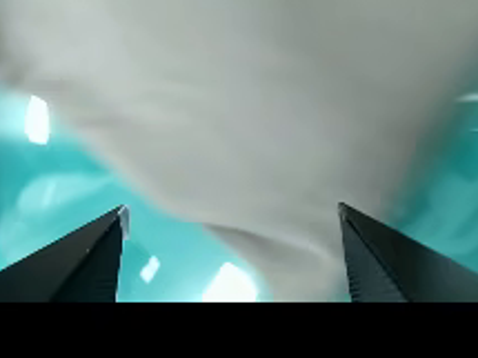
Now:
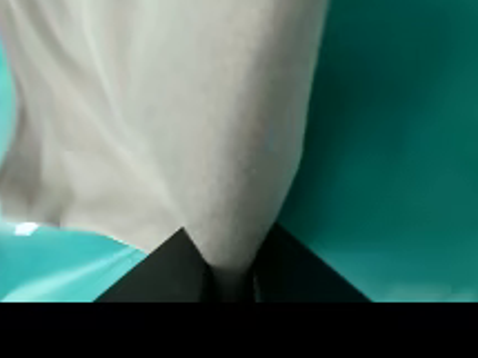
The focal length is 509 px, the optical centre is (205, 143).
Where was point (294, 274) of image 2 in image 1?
on the gripper
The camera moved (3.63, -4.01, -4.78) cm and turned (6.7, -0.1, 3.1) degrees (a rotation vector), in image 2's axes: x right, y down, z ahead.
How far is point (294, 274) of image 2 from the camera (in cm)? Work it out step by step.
In image 1: it moves with the camera, so can't triangulate
Estimated depth ~ 11.4 cm
